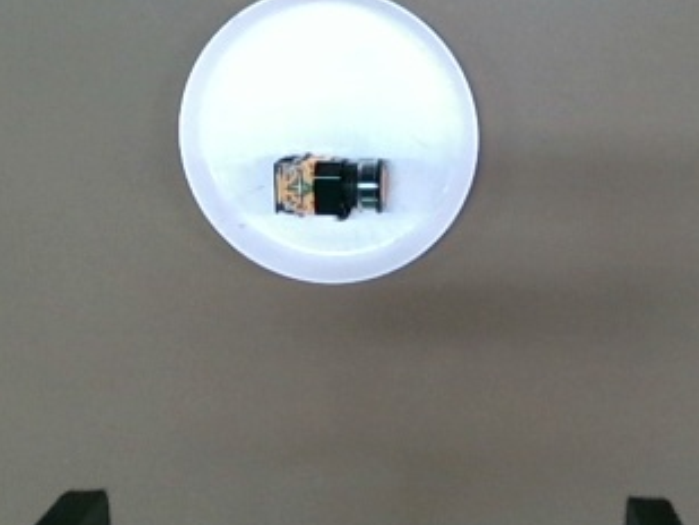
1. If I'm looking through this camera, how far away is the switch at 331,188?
The switch at 331,188 sits about 53.7 cm away.
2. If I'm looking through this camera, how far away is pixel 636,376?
Pixel 636,376 sits about 57.8 cm away.
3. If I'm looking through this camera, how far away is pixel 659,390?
Pixel 659,390 sits about 57.8 cm away.
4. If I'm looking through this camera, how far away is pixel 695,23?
Pixel 695,23 sits about 51.1 cm away.
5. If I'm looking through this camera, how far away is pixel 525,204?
Pixel 525,204 sits about 55.7 cm away.
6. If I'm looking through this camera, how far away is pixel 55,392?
Pixel 55,392 sits about 63.5 cm away.
